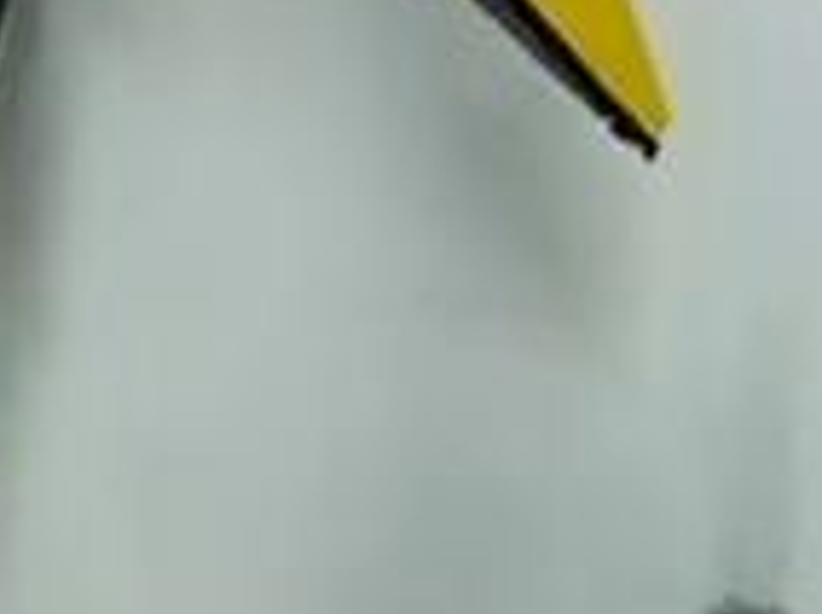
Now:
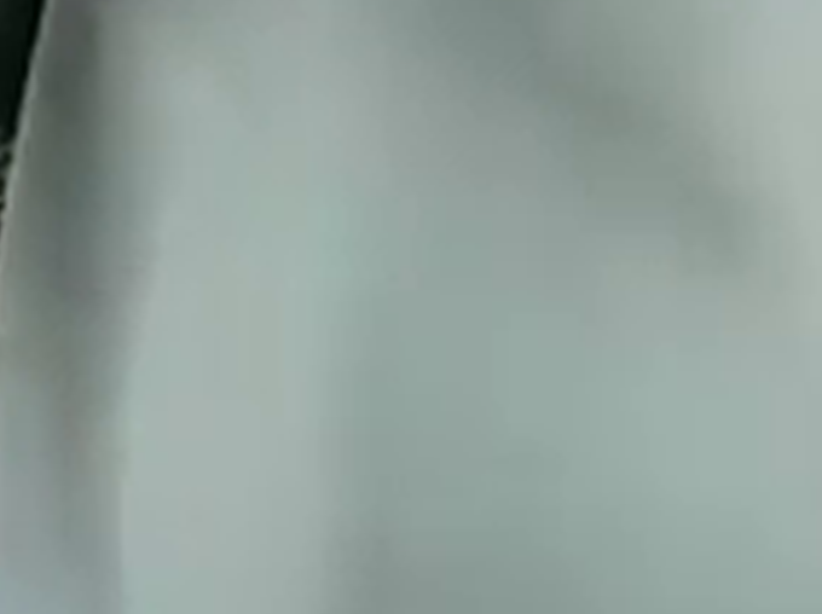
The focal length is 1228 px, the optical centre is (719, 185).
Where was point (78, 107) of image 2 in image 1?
[28, 96]
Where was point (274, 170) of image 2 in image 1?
[186, 209]
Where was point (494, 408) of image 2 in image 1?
[332, 478]
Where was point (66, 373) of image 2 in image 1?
out of view
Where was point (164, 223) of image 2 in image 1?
[86, 233]
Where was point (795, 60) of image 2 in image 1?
[663, 214]
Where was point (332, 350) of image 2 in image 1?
[208, 391]
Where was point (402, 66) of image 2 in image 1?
[313, 134]
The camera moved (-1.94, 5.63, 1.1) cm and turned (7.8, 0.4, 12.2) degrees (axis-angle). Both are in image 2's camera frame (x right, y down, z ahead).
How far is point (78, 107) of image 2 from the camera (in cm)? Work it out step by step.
Match in image 1: (28, 96)
Lens distortion: too large to triangulate
Depth by eye ≈ 20.7 cm
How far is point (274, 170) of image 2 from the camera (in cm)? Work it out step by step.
Match in image 1: (186, 209)
Lens distortion: too large to triangulate
Depth by eye ≈ 19.7 cm
